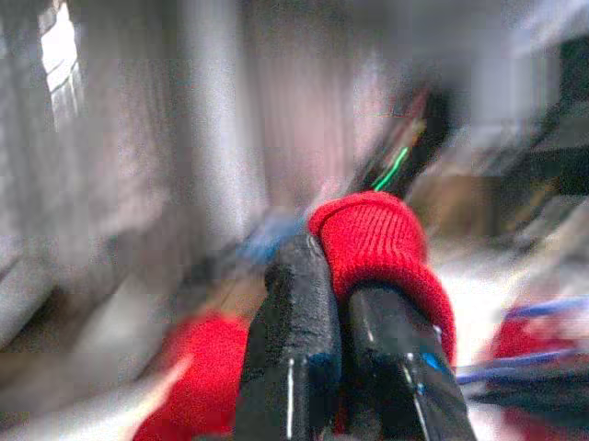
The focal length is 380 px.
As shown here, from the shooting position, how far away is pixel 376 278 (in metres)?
0.068

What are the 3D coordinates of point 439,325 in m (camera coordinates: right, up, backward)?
(0.025, -0.019, -0.066)

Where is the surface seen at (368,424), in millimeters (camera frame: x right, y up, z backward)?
(11, -33, -60)

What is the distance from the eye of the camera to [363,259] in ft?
0.226

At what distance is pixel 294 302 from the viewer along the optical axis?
0.062 metres

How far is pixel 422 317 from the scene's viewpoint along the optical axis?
0.214ft

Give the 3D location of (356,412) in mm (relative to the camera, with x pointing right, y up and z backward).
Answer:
(10, -32, -62)

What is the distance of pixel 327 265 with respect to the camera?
0.074m

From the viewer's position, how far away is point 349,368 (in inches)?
2.46

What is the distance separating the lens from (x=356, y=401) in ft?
0.201

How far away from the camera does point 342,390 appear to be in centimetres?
6.4

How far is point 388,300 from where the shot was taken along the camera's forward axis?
64 mm
